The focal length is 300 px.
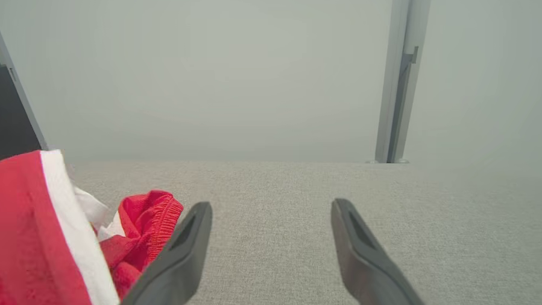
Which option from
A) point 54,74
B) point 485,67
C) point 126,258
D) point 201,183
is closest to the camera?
point 126,258

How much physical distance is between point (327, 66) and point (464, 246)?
50.8 centimetres

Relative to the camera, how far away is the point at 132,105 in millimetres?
784

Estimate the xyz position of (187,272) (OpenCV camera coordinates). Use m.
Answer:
(-0.023, 0.033, 0.078)

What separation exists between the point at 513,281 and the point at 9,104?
1.811 meters

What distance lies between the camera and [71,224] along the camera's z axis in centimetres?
17.6

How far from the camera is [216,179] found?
0.422 meters

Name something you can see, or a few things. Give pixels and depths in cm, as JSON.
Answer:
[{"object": "garment", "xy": [21, 255], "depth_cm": 17.0}]

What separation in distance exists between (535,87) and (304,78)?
1.648 ft

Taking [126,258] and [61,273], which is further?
[126,258]

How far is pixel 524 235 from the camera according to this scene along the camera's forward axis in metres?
0.289

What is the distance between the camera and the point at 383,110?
0.722 metres

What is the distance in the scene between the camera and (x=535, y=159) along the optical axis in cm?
70.8

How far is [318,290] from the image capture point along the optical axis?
231mm

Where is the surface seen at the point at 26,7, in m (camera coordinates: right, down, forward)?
(-0.569, -0.337, 0.697)

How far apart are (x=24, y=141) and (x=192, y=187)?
1503mm

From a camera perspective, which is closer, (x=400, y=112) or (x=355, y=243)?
(x=355, y=243)

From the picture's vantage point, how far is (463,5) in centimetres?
61.2
